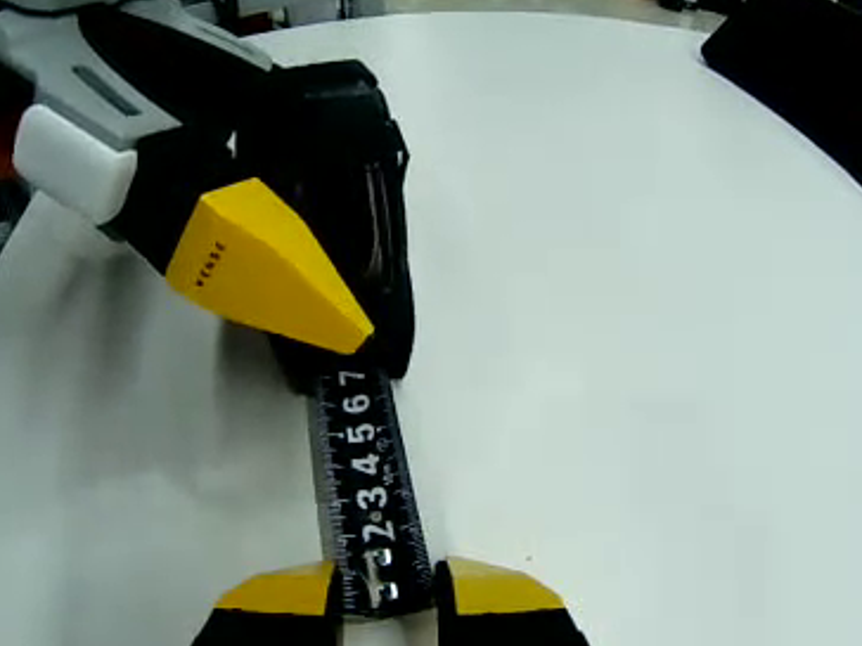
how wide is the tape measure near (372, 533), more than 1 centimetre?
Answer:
yes
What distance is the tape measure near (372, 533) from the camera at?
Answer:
11.7 centimetres.
